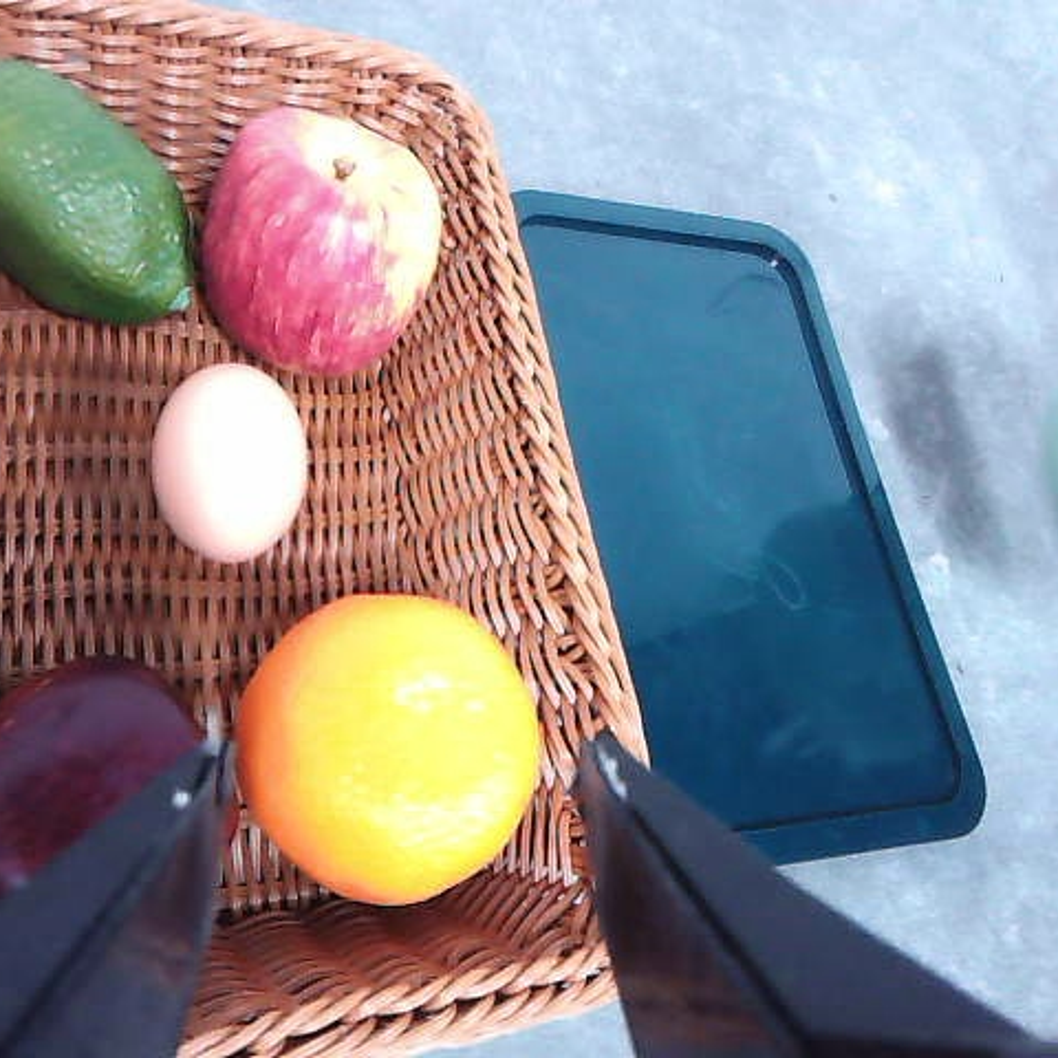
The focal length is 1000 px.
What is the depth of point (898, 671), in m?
0.390
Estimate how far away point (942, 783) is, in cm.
37.6
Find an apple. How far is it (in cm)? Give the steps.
Pixel: (320, 239)
Opposite edges: (260, 356), (371, 133)
Apparent span = sqrt((371 - 260)^2 + (356 - 133)^2) = 249 px
True span ≈ 7.5 cm
Distance = focal length * true span / apparent span = 1000 * 7.5 / 249 = 30.1 cm
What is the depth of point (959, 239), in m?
0.525
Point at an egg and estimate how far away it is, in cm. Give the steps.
Pixel: (232, 461)
Opposite edges: (229, 364), (229, 563)
Apparent span = 563 - 364 = 199 px
True span ≈ 5.7 cm
Distance = focal length * true span / apparent span = 1000 * 5.7 / 199 = 28.6 cm
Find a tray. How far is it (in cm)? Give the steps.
Pixel: (743, 549)
Opposite edges: (676, 211), (840, 854)
Apparent span = sqrt((840 - 676)^2 + (854 - 211)^2) = 664 px
True span ≈ 27.1 cm
Distance = focal length * true span / apparent span = 1000 * 27.1 / 664 = 40.8 cm
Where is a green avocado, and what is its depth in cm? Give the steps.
Pixel: (56, 188)
Opposite edges: (3, 270), (121, 124)
Apparent span = sqrt((121 - 3)^2 + (270 - 124)^2) = 188 px
True span ≈ 5.5 cm
Distance = focal length * true span / apparent span = 1000 * 5.5 / 188 = 29.3 cm
